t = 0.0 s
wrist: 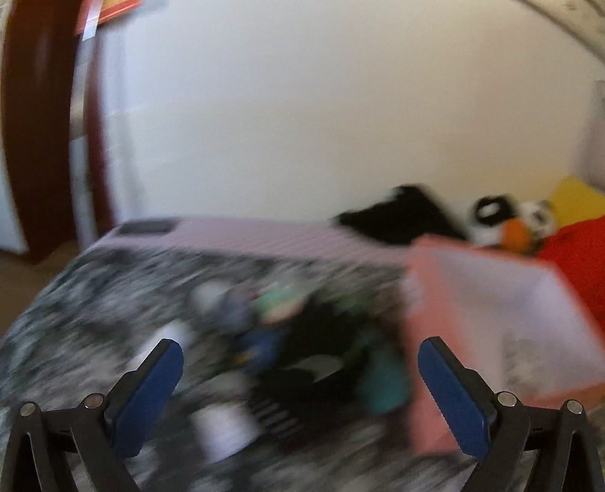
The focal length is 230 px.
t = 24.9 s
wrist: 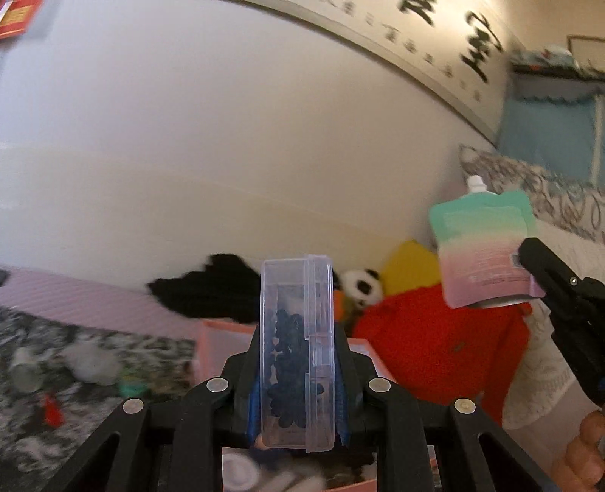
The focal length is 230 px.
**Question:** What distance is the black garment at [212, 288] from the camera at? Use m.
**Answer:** 0.610 metres

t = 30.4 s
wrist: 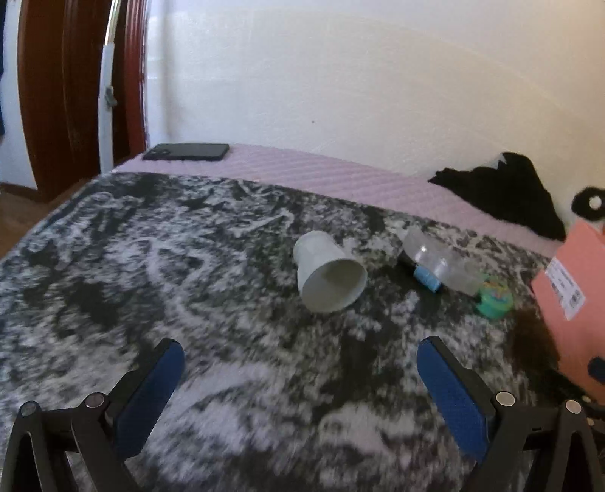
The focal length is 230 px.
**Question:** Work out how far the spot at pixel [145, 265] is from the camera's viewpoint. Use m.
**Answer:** 0.217 metres

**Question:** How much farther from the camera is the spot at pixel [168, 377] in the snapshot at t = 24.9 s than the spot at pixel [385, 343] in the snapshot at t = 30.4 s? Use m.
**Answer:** 0.163 metres

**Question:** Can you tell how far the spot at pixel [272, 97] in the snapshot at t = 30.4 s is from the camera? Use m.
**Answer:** 0.420 metres

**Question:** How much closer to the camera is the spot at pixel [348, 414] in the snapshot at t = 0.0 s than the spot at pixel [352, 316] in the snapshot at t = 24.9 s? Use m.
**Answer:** 0.415 metres

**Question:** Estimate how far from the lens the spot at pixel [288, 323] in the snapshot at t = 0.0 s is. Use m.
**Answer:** 0.311 metres

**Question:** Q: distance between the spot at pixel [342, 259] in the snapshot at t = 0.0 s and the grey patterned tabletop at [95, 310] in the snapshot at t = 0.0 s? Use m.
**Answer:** 0.497 metres

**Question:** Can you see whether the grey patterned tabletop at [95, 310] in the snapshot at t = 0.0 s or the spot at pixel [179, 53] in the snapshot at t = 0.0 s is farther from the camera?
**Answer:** The spot at pixel [179, 53] in the snapshot at t = 0.0 s

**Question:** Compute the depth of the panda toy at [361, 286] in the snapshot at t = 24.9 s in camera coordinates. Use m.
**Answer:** 0.771 metres

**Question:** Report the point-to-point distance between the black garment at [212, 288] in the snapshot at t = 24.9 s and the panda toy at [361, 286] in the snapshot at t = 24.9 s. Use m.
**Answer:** 0.441 metres

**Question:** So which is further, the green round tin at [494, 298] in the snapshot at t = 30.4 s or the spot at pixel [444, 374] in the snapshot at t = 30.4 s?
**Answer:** The green round tin at [494, 298] in the snapshot at t = 30.4 s

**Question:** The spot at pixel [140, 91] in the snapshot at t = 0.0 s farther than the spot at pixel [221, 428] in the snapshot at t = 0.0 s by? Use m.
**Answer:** 0.247 metres

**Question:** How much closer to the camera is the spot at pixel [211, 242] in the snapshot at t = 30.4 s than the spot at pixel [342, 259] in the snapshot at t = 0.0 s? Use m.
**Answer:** 0.268 metres

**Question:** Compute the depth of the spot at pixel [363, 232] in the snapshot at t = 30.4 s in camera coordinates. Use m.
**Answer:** 0.296 metres

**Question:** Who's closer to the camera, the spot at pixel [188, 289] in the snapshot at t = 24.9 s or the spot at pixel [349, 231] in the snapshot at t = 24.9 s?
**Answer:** The spot at pixel [188, 289] in the snapshot at t = 24.9 s

